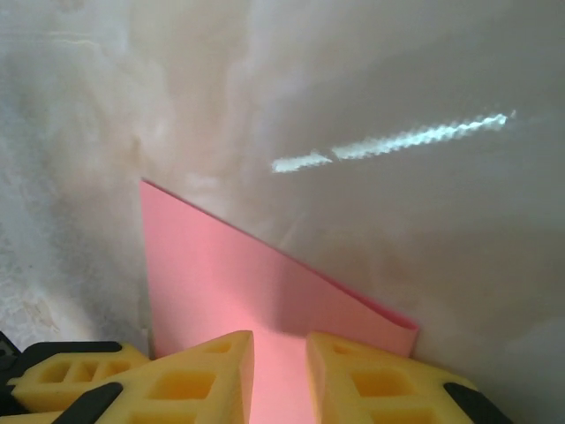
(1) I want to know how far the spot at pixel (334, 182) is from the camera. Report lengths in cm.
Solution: approx. 7.1 centimeters
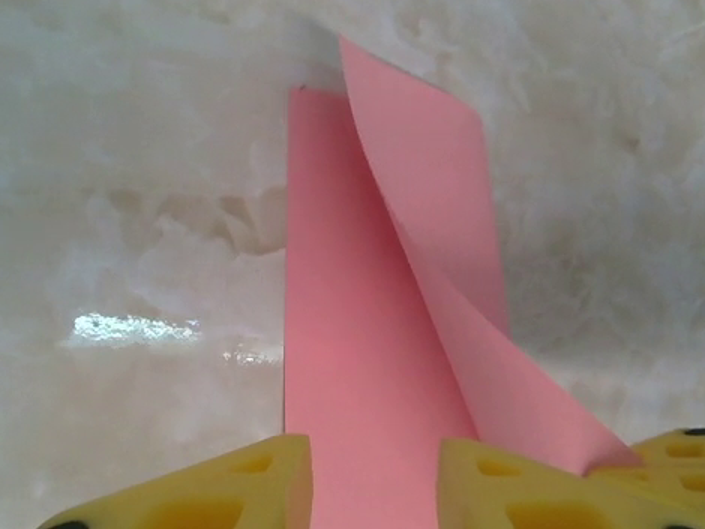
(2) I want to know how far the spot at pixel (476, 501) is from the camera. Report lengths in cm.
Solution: approx. 7.0 centimeters
